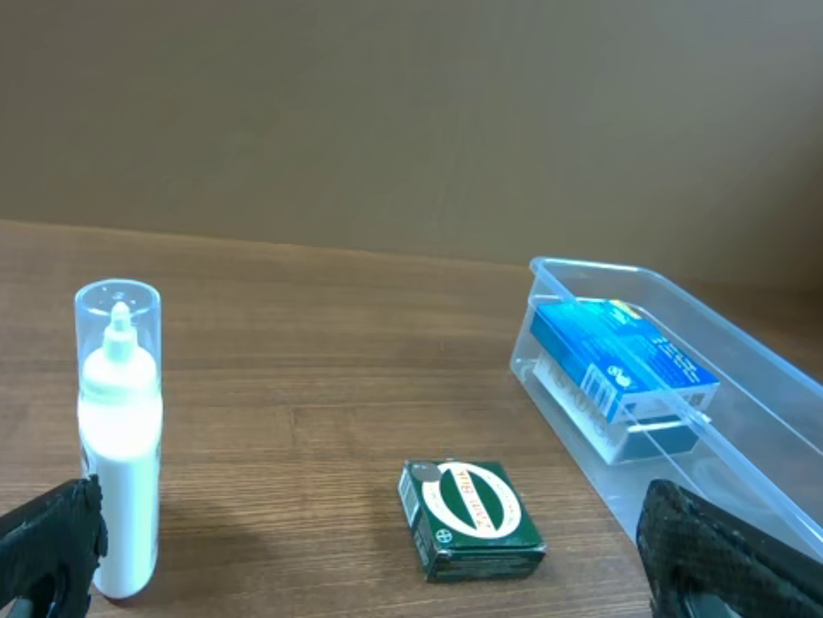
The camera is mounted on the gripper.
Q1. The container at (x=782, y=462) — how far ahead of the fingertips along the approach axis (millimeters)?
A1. 219 millimeters

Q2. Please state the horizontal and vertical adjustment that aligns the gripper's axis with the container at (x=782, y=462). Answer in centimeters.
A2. 27.5 centimeters to the right, 18.4 centimeters down

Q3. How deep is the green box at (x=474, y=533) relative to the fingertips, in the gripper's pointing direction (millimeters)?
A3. 136 millimeters

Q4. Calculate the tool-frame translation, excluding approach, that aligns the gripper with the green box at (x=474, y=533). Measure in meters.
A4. 0.051 meters to the right, 0.157 meters down

